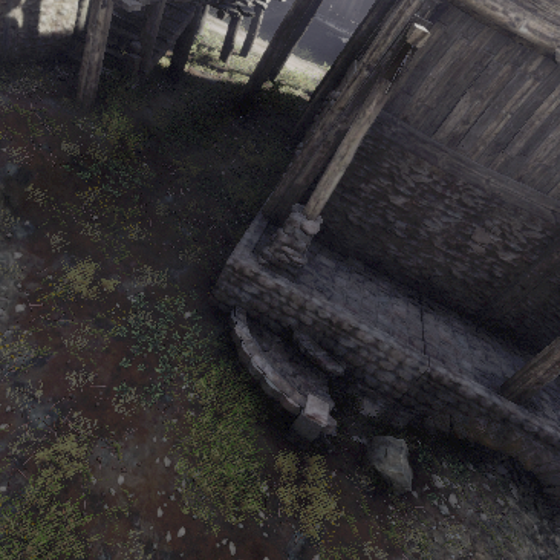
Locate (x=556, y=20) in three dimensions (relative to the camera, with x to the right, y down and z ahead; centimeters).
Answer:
(448, -434, 846)

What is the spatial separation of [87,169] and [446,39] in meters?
7.34

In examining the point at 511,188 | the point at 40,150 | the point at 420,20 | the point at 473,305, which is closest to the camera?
the point at 420,20

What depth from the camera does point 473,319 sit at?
460 inches

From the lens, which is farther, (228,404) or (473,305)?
(473,305)

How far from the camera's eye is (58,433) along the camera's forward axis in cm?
693

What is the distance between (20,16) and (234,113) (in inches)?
260

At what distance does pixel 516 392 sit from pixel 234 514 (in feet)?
18.0

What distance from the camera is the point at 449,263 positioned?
1106 cm

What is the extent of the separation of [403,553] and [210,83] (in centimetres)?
1368

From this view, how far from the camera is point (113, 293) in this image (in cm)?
879

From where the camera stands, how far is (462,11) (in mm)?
8577

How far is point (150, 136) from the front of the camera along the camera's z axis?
453 inches

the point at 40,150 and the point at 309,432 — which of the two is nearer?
the point at 309,432

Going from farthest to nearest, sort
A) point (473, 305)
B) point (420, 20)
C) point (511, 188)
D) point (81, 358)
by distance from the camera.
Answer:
1. point (473, 305)
2. point (511, 188)
3. point (81, 358)
4. point (420, 20)

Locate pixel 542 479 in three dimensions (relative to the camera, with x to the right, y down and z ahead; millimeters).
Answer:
(4527, 3456, 9931)

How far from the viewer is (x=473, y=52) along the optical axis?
888 centimetres

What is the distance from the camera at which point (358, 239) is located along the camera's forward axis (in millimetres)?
11113

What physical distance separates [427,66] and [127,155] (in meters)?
6.46

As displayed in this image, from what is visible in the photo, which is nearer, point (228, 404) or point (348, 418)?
point (228, 404)

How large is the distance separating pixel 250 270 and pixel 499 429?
5.16 m

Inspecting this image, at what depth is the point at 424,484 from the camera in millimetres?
9311

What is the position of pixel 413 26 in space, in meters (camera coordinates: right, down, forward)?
(1.71, -3.34, 6.43)
